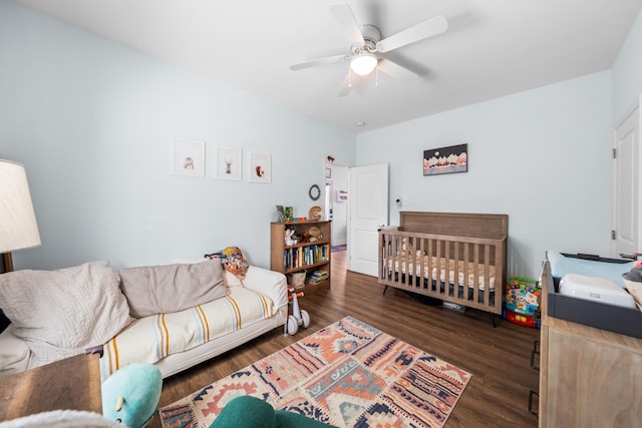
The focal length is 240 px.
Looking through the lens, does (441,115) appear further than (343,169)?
No

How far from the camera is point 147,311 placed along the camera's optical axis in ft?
5.83

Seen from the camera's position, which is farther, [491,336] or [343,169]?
[343,169]

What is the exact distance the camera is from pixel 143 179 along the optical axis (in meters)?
2.12

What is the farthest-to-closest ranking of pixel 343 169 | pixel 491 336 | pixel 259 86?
pixel 343 169, pixel 259 86, pixel 491 336

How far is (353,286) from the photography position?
11.8 ft

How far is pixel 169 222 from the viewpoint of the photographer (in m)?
2.27

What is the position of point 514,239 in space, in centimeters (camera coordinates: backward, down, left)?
(-281, 30, -231)

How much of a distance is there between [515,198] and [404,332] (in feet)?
6.79

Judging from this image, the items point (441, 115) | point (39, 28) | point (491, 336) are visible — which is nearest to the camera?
point (39, 28)

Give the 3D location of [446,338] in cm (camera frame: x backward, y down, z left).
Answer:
(-217, 115, -116)

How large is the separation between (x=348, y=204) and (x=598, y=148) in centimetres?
306

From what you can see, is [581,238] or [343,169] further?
[343,169]

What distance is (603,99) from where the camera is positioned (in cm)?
229

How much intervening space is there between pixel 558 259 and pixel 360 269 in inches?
107

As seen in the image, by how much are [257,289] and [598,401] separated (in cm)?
217

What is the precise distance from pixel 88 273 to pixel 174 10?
191cm

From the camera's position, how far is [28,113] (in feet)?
5.44

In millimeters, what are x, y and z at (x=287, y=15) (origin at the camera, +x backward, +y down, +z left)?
(-1627, -1374, 232)

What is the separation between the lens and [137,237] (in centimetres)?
210

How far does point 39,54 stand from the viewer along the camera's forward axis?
1688 mm

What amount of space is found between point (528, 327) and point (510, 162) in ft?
5.99

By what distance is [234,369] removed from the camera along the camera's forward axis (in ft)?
5.82
